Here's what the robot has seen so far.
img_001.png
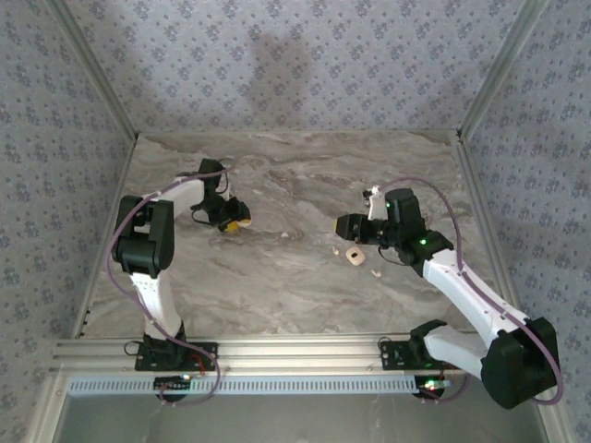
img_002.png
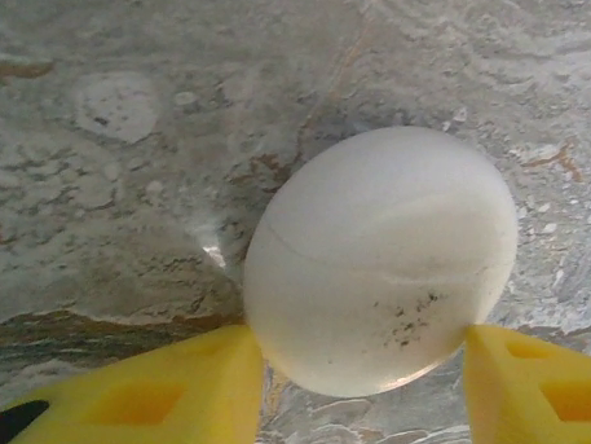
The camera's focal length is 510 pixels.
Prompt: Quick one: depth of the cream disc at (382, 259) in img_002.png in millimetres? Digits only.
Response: 74

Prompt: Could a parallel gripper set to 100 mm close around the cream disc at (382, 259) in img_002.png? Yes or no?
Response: yes

